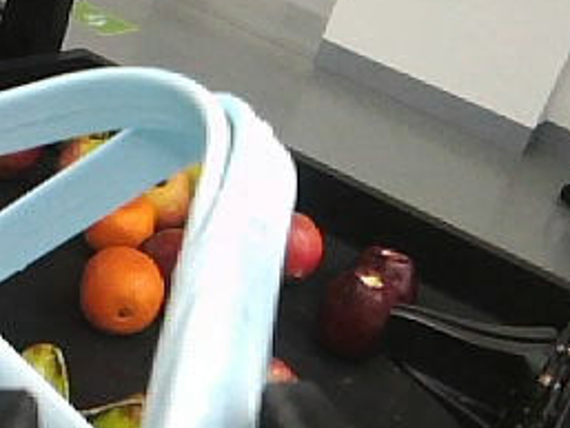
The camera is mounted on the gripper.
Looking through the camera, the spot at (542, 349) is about 19.5 inches away.
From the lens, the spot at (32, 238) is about 8.4 inches away.
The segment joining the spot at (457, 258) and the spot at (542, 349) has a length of 31.1 inches.
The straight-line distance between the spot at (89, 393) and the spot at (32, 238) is 26.7 inches.
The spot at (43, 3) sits 54.2 inches from the camera.
